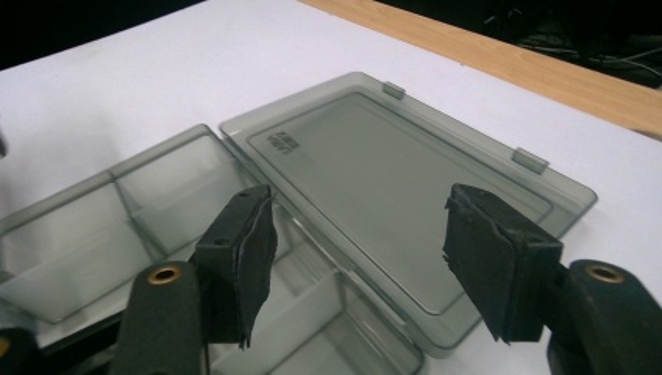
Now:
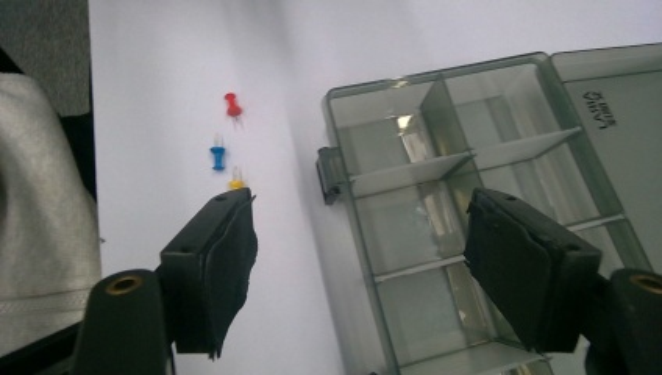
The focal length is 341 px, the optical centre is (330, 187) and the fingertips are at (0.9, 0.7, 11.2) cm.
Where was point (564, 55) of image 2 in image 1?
[236, 120]
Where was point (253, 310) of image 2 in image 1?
out of view
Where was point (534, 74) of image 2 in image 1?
[214, 141]
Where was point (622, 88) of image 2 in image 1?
[301, 122]
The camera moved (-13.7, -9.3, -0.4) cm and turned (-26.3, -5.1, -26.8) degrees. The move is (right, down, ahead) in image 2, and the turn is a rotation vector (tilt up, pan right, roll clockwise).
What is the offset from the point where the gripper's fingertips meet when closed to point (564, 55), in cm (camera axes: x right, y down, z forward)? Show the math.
Match in image 1: (236, 120)
Lens distortion: small
Without the rotation = (236, 120) rotated by (26.3, 5.1, 26.8) degrees = (339, -105)
Parallax in x = 339 - 564 = -225 px
Pixels from centre = 339 - 330 = 9 px
Depth = (focal length · move right - pixels from centre · move ahead) / parallax = (341 · (-13.7) - 9 · (-0.4)) / (-225) = (-4671.7 - (-3.6)) / (-225) = -4668.1 / (-225) = 20.7 cm
Right of the camera ≈ 14.4 cm
Down from the camera ≈ -8.2 cm
Offset = (right, down, depth) - fingertips = (14.4, -8.2, 20.7) - (0.9, 0.7, 11.2) = (13.5, -8.9, 9.5) cm
Would closing now pinch that exact spot? no
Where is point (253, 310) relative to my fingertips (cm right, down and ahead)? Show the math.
Match in image 1: out of view, so can't triangulate
Depth by eye ≈ 18.5 cm
Right of the camera = (x - centre x) · depth / focal length = (253 - 330) · 18.5 / 341 = -4.2 cm
Down from the camera = (y - centre y) · depth / focal length = (310 - 187) · 18.5 / 341 = 6.7 cm
Offset = (right, down, depth) - fingertips = (-4.2, 6.7, 18.5) - (0.9, 0.7, 11.2) = (-5.1, 6.0, 7.3) cm
Would closing now pinch that exact spot? no
